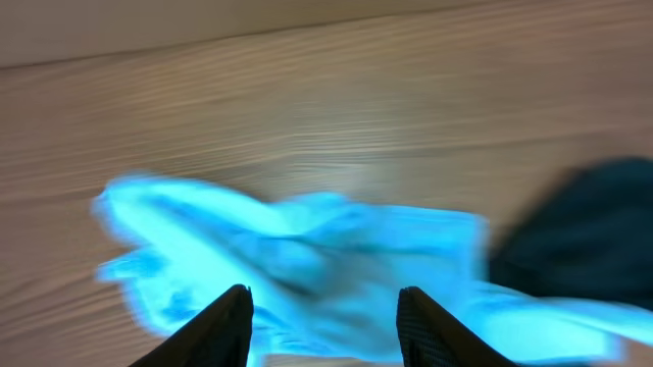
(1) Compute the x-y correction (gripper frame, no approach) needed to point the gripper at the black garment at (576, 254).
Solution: right 25.9 centimetres and down 13.6 centimetres
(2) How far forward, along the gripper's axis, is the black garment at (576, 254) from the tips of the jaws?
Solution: 20.6 centimetres
